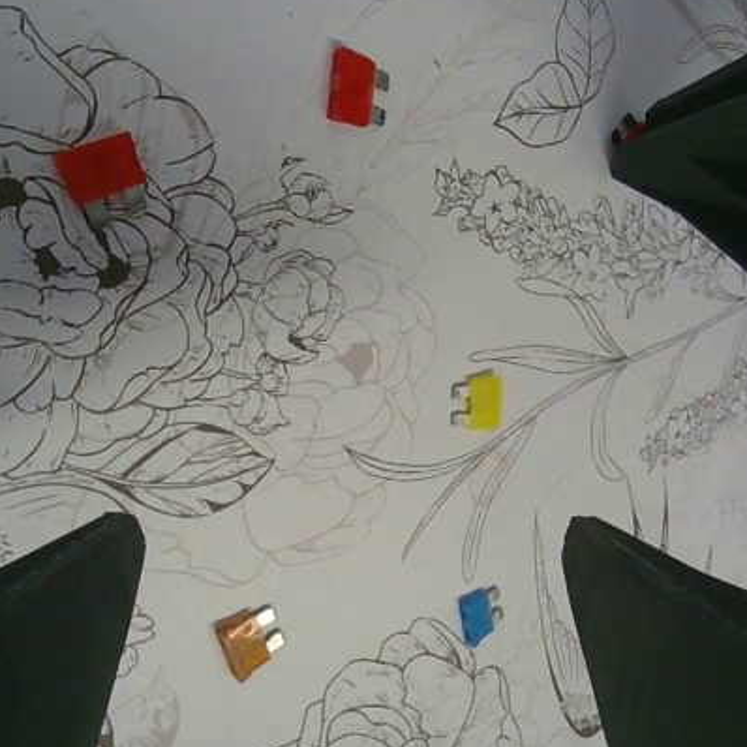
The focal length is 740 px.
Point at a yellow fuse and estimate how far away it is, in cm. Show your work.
Location: (479, 391)
Edge pixels: (477, 374), (477, 428)
Span in pixels = 428 − 374 = 54 px
Real span ≈ 1.9 cm
Depth = focal length × real span ÷ span in pixels = 740 × 1.9 ÷ 54 = 26.0 cm
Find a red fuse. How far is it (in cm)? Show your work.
Location: (353, 72)
Edge pixels: (354, 124), (362, 55)
Span in pixels = √((362 − 354)² + (124 − 55)²) = 69 px
Real span ≈ 1.9 cm
Depth = focal length × real span ÷ span in pixels = 740 × 1.9 ÷ 69 = 20.4 cm
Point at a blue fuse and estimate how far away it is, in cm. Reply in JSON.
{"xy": [479, 609], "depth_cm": 27.7}
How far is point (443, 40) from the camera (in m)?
0.22
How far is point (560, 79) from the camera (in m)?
0.25
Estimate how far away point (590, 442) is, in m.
0.29
